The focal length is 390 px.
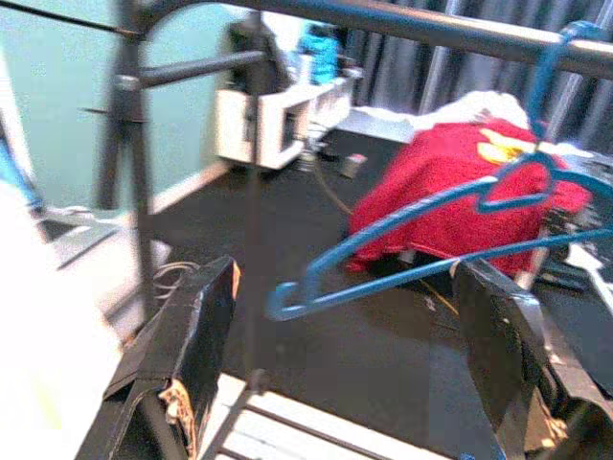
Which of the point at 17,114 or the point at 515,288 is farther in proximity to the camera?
the point at 17,114

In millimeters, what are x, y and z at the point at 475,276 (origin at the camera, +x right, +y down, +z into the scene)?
(41, 12, 94)

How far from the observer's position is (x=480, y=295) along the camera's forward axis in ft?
0.294

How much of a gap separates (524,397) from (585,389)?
11 millimetres

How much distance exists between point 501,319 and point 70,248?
98.7 centimetres

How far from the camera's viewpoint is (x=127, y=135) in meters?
0.307

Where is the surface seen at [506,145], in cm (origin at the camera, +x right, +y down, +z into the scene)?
(75.1, -30.3, 145.6)

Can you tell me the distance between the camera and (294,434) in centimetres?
94.4

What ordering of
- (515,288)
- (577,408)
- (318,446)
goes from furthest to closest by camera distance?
(318,446), (515,288), (577,408)

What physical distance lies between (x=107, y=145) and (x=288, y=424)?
0.857 metres

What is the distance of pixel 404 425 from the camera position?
39.11 inches

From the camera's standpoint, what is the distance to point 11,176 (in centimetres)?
93.8

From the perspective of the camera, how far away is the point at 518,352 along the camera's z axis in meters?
0.074

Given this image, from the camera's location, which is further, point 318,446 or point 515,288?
point 318,446

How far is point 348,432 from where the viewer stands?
0.963 meters

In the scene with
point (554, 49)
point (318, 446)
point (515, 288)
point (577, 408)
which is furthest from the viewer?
point (318, 446)

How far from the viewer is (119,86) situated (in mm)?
285

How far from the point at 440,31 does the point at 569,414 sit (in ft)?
0.822

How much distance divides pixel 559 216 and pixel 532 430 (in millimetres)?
1319

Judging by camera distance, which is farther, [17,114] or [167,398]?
[17,114]

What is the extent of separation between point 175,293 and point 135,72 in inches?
10.33

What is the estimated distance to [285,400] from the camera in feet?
3.348

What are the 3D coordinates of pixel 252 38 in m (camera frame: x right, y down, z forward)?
(-0.085, -0.291, 0.604)
